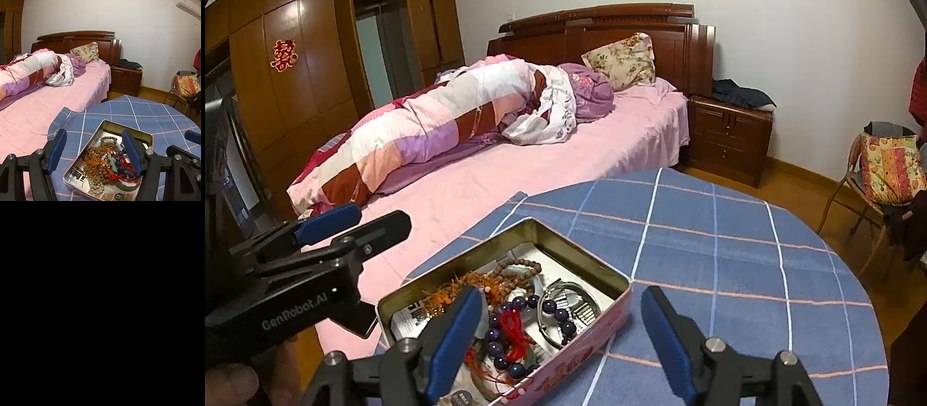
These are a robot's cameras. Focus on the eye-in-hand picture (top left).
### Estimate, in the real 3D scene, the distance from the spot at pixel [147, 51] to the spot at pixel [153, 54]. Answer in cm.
12.4 centimetres

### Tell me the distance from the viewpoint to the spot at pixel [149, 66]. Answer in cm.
186.6 centimetres

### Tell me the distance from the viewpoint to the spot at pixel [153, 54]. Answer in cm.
173.0 centimetres

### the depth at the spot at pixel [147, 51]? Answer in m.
1.728 metres

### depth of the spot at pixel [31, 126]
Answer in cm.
45.3 centimetres

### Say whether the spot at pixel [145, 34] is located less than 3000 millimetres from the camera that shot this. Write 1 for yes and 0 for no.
1

